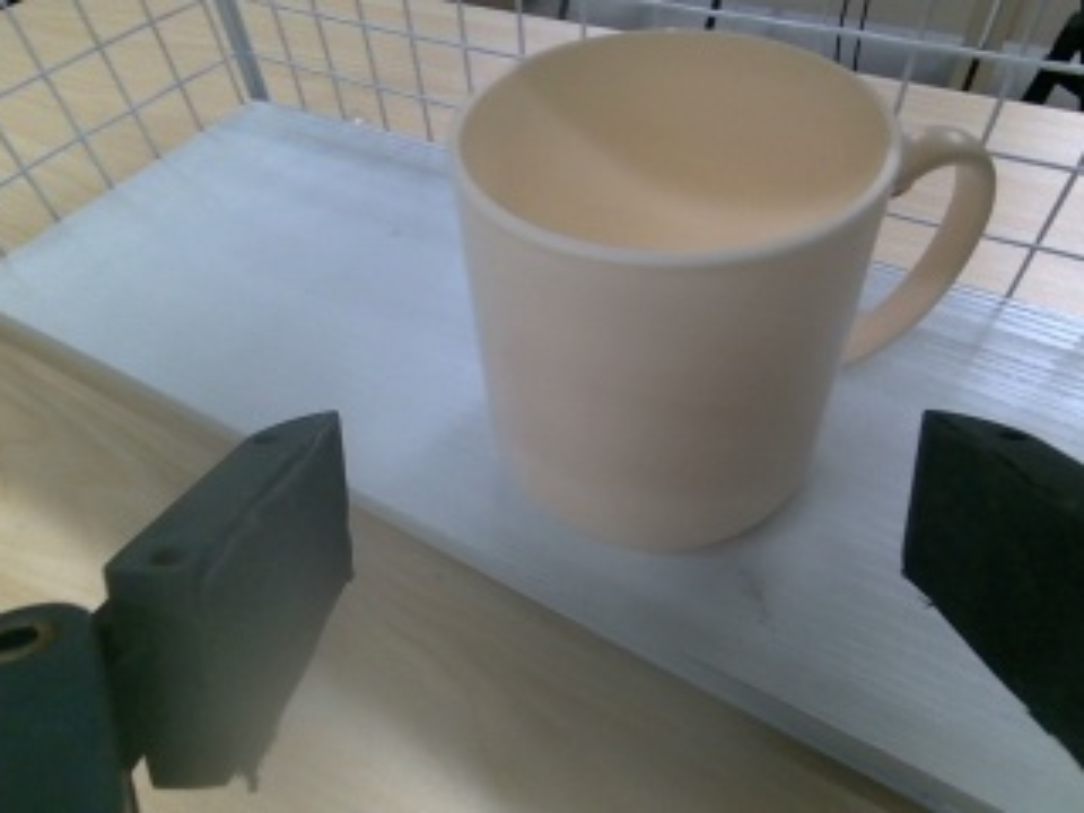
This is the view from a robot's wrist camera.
the cream mug distance from viewpoint	17.7 centimeters
gripper opening for the cream mug	9.2 centimeters
